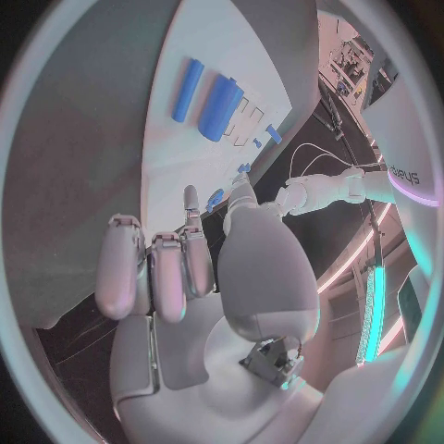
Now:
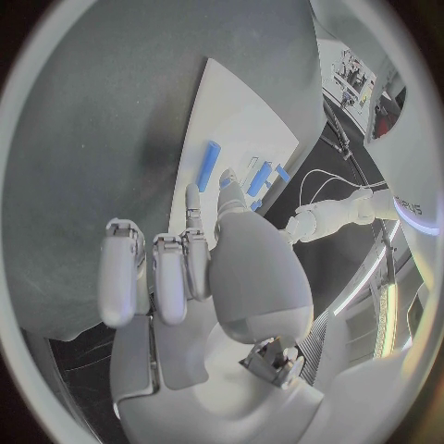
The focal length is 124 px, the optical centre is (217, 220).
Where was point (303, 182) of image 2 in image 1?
[294, 154]
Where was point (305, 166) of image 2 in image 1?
[297, 139]
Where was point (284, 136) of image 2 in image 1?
[278, 91]
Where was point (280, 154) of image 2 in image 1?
[273, 113]
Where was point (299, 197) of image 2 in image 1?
[289, 169]
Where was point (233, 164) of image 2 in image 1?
hidden
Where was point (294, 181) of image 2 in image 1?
[285, 153]
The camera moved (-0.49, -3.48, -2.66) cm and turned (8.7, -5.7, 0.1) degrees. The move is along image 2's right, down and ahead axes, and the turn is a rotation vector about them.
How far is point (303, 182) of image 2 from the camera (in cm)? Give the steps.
In image 1: (294, 154)
Lens distortion: too large to triangulate
Depth by eye: about 65.6 cm
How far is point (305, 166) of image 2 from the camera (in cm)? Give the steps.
In image 1: (297, 139)
Lens distortion: too large to triangulate
Depth by eye: about 62.8 cm
